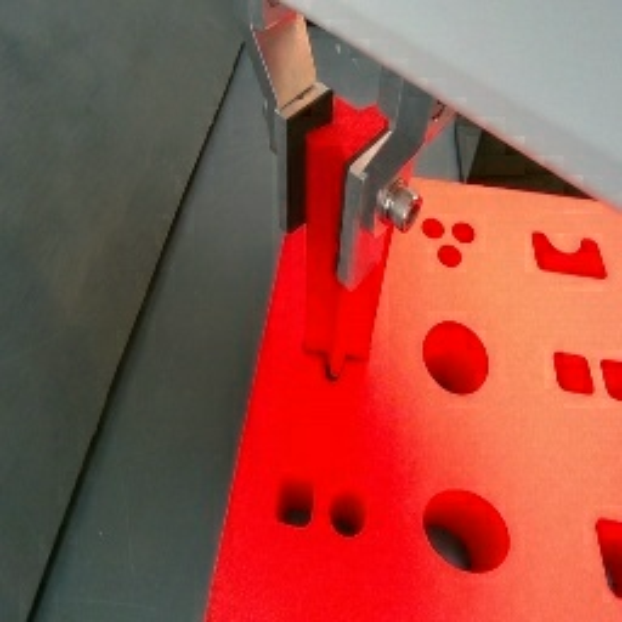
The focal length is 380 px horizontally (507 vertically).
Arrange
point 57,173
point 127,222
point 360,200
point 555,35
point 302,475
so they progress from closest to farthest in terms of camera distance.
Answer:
point 555,35 → point 360,200 → point 302,475 → point 57,173 → point 127,222

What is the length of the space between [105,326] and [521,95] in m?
0.268

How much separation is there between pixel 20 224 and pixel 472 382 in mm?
282

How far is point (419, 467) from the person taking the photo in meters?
0.183

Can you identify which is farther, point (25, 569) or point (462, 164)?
point (462, 164)

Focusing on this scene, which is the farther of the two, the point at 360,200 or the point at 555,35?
the point at 360,200

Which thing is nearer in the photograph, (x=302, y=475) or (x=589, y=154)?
(x=589, y=154)

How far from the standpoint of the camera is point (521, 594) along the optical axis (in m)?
0.158

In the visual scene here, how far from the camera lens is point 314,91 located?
12.9cm

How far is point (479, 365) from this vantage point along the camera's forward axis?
216mm

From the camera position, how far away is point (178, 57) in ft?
1.220

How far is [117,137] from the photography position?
299 millimetres

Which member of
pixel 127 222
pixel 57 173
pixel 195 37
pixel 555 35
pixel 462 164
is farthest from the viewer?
pixel 195 37

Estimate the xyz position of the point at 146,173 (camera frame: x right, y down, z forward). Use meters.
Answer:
(-0.131, -0.088, 0.317)

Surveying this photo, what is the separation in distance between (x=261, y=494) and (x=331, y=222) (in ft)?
0.336

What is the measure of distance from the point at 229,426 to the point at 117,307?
0.350ft

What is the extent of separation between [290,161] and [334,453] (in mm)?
108

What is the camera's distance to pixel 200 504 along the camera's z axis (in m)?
0.228

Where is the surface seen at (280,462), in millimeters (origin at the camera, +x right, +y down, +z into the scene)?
(-11, 55, 187)

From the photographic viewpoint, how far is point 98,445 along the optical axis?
248mm

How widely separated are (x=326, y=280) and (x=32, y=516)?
19.2 centimetres

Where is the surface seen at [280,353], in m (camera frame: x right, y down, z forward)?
(-0.013, 0.017, 0.214)

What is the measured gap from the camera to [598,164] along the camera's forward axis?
6.0cm
